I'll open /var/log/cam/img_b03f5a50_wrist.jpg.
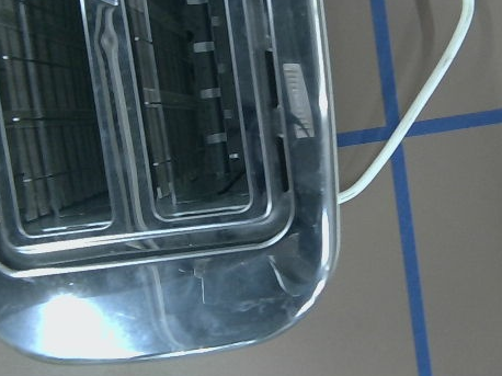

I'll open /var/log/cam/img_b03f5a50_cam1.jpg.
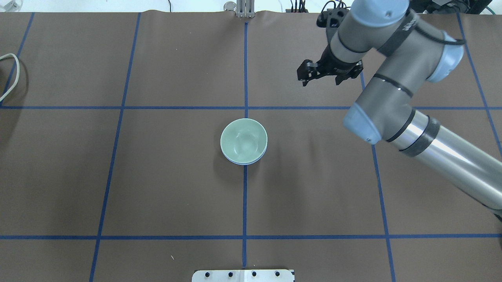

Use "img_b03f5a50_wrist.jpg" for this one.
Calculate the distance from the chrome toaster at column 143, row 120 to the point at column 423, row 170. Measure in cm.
23.8 centimetres

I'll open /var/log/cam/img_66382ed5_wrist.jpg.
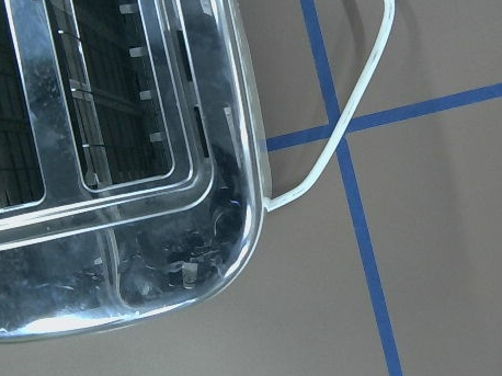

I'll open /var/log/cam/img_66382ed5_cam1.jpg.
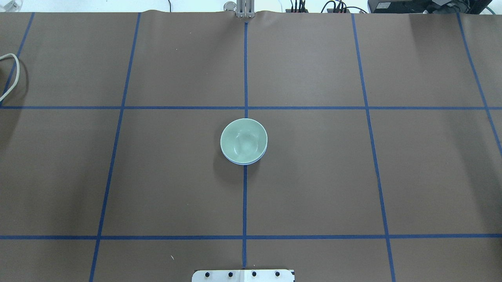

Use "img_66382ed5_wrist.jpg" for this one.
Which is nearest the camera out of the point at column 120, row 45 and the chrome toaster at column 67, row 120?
The chrome toaster at column 67, row 120

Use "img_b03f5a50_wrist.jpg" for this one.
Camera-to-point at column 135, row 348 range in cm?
20.6 centimetres

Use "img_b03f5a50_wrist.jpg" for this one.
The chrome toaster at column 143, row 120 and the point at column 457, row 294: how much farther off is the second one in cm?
17.9 centimetres

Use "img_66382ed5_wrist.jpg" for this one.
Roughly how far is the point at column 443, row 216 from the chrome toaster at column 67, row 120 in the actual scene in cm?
28.5 centimetres

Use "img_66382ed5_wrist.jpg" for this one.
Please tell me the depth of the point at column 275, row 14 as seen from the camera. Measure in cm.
38.5 centimetres

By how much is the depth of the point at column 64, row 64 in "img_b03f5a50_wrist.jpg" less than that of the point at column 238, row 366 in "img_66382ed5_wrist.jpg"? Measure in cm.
14.0 centimetres

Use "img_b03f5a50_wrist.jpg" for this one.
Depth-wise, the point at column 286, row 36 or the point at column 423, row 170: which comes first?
The point at column 286, row 36

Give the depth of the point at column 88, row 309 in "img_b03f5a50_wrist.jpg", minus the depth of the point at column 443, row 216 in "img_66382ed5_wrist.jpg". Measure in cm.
-17.8 centimetres

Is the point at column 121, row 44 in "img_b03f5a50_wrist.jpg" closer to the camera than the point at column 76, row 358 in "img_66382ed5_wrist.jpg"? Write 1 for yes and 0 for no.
1

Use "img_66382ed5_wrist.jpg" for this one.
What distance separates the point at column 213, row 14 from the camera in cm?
20.5 centimetres

